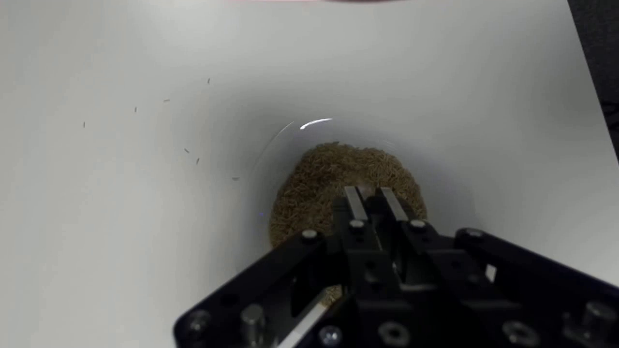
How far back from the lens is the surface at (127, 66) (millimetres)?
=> 415 mm
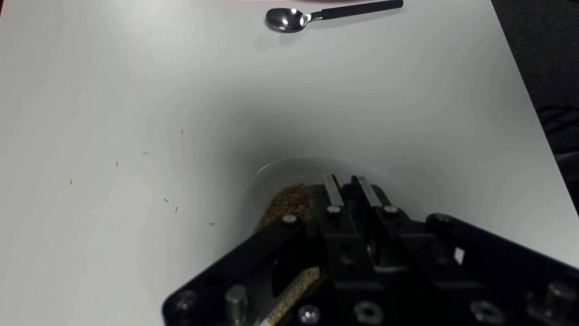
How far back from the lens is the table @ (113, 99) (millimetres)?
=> 438 mm
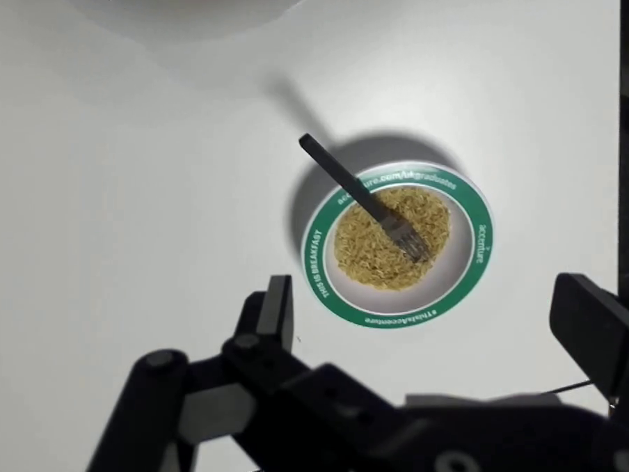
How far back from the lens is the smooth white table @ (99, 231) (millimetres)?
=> 430 mm
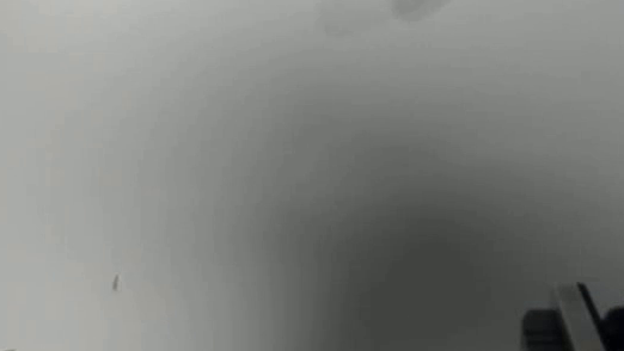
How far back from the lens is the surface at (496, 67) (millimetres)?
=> 382 mm
